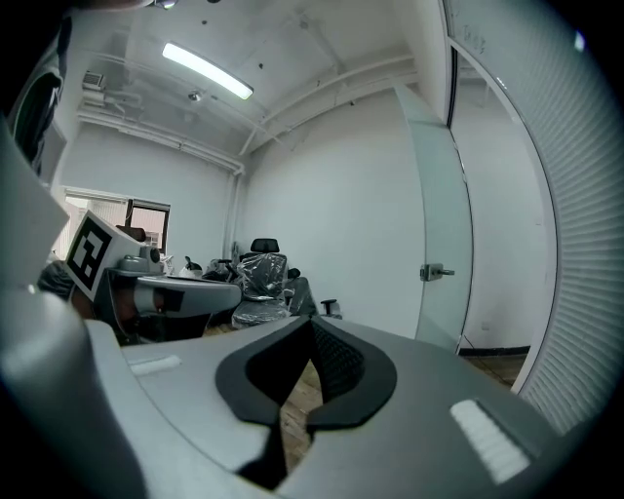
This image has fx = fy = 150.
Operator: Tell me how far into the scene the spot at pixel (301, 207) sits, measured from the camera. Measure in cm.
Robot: Roughly 210.8 centimetres from the viewpoint.
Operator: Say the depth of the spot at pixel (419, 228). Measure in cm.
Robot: It's roughly 126.9 centimetres from the lens.
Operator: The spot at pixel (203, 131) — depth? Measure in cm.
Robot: Roughly 194.1 centimetres from the viewpoint.
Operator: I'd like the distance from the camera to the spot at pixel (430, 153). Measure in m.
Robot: Looks like 0.593 metres.
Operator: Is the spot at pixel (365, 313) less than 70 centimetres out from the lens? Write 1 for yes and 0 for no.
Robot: 0
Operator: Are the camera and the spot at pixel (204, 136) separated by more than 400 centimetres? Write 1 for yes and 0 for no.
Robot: 0
